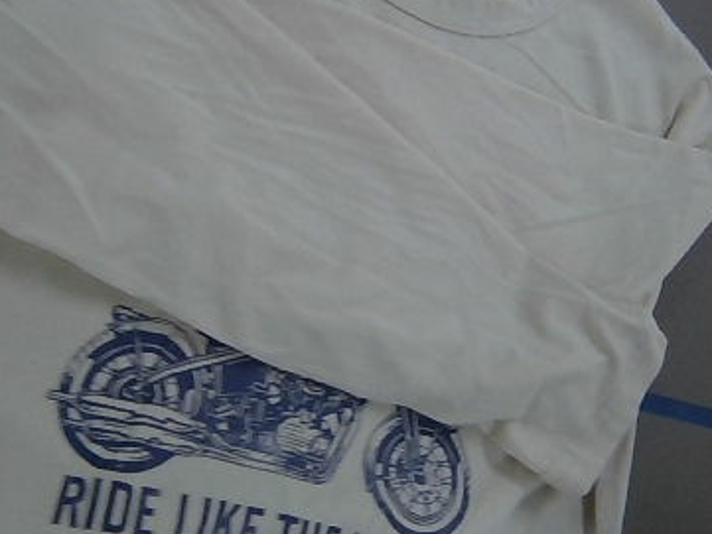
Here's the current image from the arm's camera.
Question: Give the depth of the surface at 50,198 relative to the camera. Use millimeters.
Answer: Looks like 313 mm.

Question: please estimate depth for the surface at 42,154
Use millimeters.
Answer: I'd estimate 314 mm.

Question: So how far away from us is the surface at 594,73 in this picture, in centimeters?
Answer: It's about 44.9 cm away.

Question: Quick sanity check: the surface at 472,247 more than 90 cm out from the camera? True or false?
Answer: False

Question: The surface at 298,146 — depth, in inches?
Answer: That's 14.3 in.

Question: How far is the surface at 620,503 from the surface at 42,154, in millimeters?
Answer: I'd say 305 mm.

